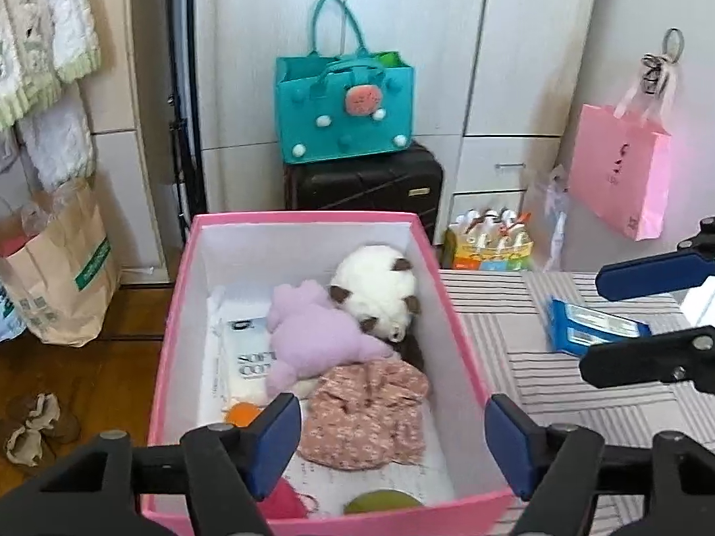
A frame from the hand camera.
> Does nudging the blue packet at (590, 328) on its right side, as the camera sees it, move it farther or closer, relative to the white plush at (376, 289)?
closer
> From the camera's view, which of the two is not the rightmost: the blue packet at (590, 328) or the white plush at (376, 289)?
the white plush
